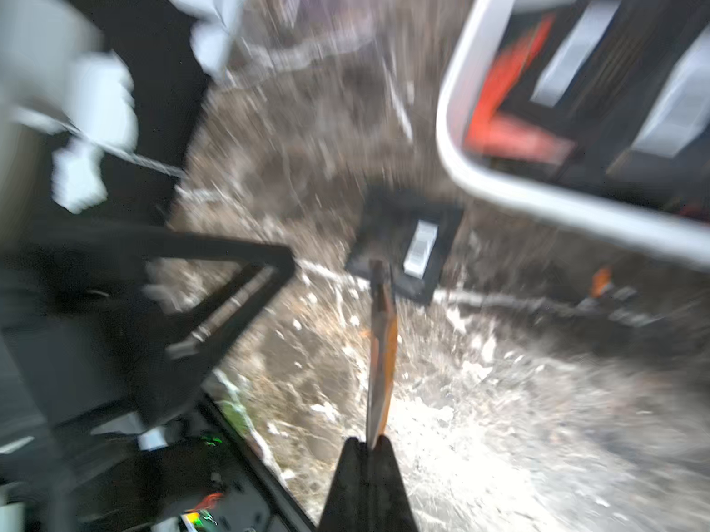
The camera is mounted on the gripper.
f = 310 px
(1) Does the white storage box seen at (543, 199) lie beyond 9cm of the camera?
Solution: Yes
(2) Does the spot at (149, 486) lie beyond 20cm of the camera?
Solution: Yes
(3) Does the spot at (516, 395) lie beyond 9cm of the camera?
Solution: Yes
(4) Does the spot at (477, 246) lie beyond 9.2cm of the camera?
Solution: Yes
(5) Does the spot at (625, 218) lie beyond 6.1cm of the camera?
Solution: Yes
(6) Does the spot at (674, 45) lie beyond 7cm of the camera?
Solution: Yes
